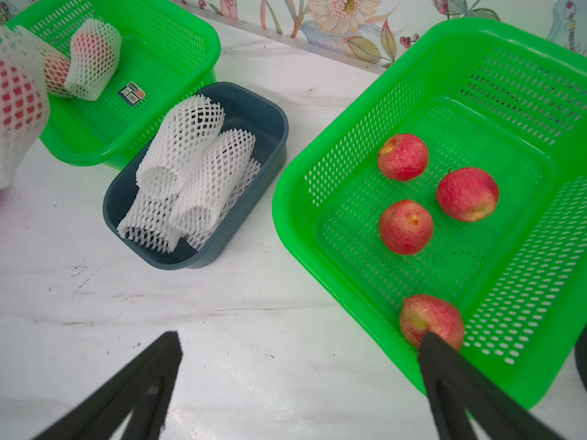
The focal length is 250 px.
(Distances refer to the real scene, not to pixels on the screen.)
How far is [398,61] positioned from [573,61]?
19.1 cm

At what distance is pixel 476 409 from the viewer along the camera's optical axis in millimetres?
69

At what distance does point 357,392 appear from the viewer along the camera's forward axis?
10.79 inches

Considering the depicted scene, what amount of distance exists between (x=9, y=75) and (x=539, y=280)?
0.500 m

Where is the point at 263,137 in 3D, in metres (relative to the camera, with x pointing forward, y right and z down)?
(0.393, -0.048, -0.124)

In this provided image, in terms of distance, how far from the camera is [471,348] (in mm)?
238

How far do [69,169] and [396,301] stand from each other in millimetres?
549

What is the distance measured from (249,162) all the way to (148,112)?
141mm

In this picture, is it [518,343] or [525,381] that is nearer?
[525,381]

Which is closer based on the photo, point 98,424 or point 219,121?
point 98,424

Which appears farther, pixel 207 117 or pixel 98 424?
pixel 207 117

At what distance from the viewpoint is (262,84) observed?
1.447 feet

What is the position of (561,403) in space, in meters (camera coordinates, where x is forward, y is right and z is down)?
(0.251, 0.272, 0.174)

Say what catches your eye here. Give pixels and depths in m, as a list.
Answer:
- blue-grey bin (259, 110): 0.361 m

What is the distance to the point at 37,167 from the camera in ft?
1.430

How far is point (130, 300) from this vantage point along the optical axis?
338mm

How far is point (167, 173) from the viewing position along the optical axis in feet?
0.990

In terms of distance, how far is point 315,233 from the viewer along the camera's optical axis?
33.0 centimetres
